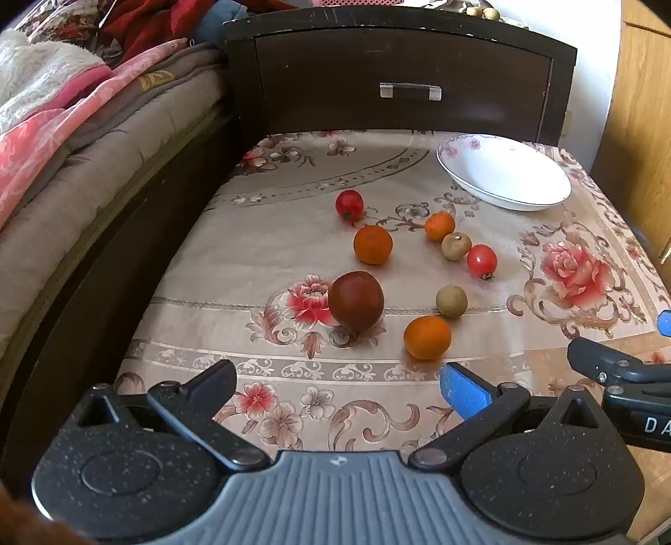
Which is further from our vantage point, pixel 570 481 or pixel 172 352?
pixel 172 352

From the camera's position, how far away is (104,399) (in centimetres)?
7.1

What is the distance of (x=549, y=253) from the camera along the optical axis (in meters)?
0.278

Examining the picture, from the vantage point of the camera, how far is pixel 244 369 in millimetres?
218

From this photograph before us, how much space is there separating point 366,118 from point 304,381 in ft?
1.330

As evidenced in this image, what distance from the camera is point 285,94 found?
412 millimetres

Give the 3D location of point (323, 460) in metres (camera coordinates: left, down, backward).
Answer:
(0.003, 0.037, -0.060)

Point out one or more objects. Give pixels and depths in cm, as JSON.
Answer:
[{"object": "dark red fruit", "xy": [356, 299], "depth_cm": 21.8}, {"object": "desk", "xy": [419, 175], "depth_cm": 38.3}]

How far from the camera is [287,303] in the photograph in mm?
259

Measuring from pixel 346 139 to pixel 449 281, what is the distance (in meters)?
0.297

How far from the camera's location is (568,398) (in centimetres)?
7.3

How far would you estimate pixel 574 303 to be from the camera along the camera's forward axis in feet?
0.770

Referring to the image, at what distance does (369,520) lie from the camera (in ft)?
0.143

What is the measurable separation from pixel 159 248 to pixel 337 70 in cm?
34.9

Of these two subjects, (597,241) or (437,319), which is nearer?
(437,319)

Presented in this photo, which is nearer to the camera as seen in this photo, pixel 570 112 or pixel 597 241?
pixel 597 241

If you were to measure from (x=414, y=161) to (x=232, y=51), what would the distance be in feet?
1.088

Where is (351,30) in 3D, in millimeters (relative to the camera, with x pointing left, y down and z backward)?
(-19, -368, -328)
